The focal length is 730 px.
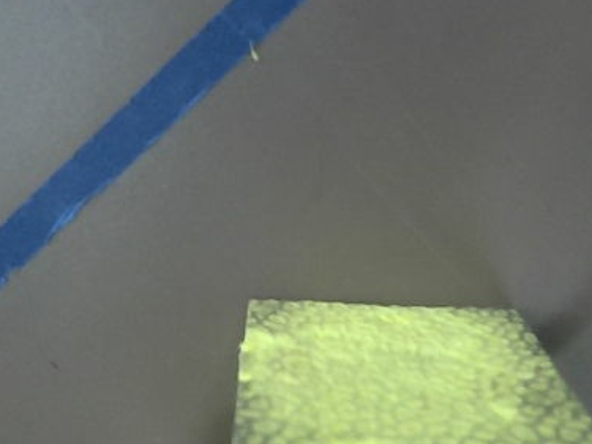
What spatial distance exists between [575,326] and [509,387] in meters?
0.042

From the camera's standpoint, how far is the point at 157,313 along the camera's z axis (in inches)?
6.64

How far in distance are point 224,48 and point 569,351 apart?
103 mm

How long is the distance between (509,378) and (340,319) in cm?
3.8

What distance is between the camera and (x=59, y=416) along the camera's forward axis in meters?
0.176

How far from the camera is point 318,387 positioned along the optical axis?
0.131m

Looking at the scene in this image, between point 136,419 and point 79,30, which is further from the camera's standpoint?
point 136,419

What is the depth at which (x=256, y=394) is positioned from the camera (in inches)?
5.03

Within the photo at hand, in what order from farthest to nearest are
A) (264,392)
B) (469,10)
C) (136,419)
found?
(136,419) → (469,10) → (264,392)

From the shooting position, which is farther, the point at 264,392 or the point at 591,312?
the point at 591,312

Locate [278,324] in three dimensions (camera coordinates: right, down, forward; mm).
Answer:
(-4, 22, 156)

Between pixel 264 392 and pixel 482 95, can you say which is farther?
pixel 482 95

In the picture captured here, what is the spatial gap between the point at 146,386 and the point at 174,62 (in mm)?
76

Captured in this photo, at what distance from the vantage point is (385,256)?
16.4cm

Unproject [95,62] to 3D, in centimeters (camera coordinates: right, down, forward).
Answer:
(-4.3, -3.4, 15.5)

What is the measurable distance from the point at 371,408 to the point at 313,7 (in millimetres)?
81

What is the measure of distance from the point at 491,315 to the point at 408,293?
0.062ft

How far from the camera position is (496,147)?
0.518 ft

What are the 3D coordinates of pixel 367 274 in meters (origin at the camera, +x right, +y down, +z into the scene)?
(0.016, 0.012, 0.165)

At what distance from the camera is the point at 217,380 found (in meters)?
0.173

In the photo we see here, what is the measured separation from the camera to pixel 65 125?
0.158 meters

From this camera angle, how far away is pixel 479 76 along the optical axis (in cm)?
15.4

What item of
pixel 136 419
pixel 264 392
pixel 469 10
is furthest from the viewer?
pixel 136 419
